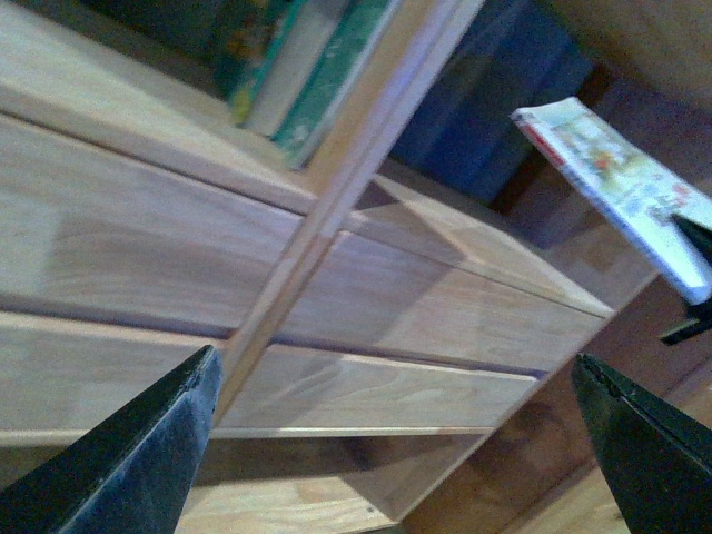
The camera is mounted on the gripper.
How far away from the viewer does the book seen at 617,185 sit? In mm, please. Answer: Its depth is about 360 mm.
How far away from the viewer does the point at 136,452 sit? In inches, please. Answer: That's 2.7 in.
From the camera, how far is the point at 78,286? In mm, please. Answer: That's 321 mm.
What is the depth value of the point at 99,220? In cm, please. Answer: The point at 99,220 sits about 29.6 cm away.
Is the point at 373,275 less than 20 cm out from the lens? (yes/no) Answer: no
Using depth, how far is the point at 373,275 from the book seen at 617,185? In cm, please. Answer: The distance is about 22.4 cm.
